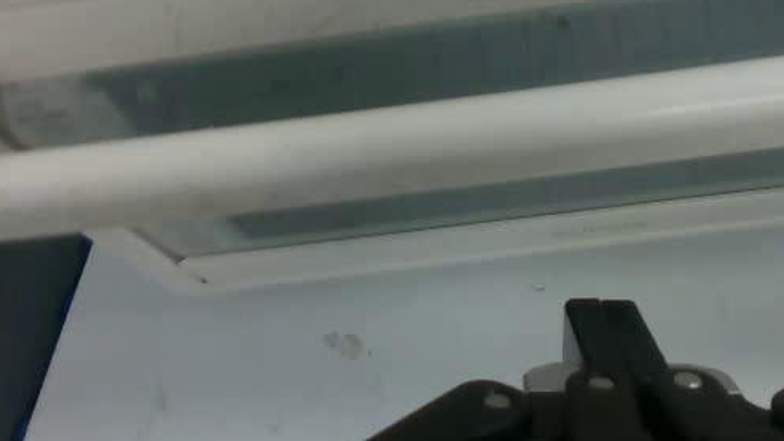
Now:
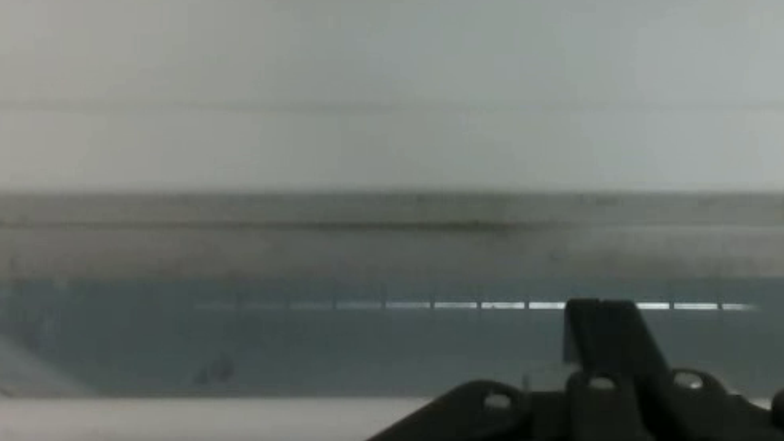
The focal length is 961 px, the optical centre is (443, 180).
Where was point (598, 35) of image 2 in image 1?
out of view
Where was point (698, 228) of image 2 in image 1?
out of view
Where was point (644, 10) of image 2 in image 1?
out of view
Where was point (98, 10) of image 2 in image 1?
out of view
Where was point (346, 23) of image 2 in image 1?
out of view
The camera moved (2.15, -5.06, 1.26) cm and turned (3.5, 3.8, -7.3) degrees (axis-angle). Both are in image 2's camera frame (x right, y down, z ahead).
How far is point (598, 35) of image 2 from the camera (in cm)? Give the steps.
Match in image 1: out of view, so can't triangulate
Estimated depth ≈ 22.3 cm
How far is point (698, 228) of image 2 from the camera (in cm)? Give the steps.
Match in image 1: out of view, so can't triangulate
Estimated depth ≈ 22.1 cm
